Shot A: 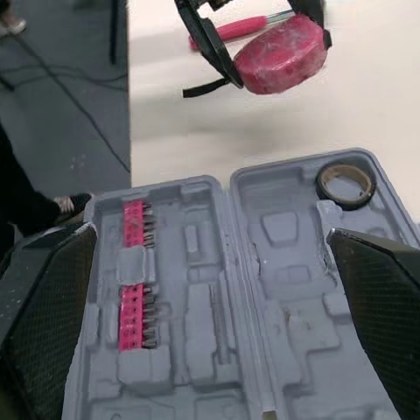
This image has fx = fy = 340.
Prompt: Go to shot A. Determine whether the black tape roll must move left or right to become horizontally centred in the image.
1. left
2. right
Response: 1

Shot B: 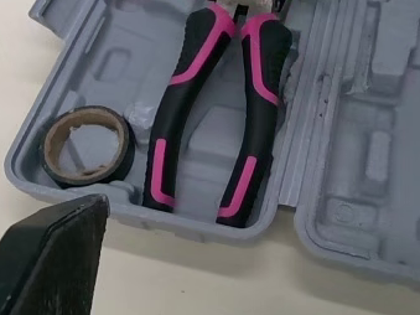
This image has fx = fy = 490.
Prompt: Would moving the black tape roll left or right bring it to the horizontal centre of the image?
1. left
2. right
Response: 2

